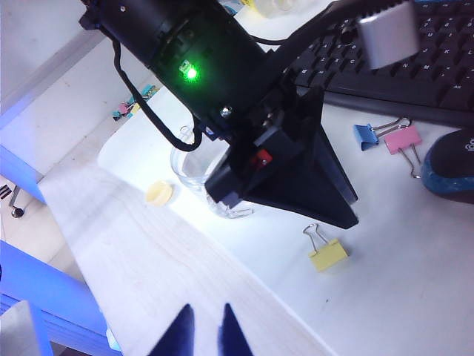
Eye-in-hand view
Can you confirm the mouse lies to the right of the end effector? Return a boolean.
true
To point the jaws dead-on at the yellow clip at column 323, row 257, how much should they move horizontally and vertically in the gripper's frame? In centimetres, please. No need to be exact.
right: 7 centimetres; down: 11 centimetres
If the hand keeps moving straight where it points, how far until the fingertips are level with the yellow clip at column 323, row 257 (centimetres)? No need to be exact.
13 centimetres
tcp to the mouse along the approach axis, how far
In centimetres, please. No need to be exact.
14 centimetres
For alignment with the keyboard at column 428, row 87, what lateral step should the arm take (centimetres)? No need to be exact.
right: 17 centimetres
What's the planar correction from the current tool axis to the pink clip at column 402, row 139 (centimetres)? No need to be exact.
right: 14 centimetres; down: 4 centimetres
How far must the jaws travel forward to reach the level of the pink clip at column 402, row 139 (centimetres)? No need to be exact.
21 centimetres
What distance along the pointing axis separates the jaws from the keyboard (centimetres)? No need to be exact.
23 centimetres
